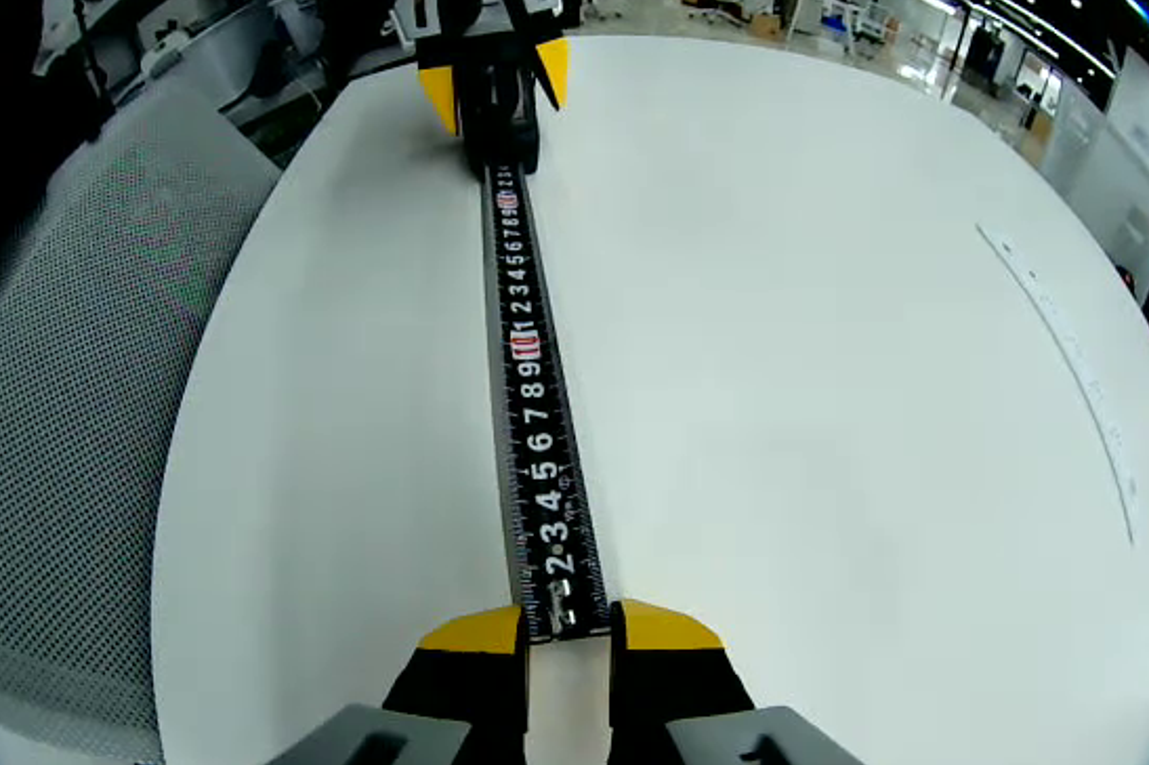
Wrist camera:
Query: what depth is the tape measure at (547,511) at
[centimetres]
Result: 13.2 cm from the camera.
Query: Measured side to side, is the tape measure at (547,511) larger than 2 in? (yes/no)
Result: no
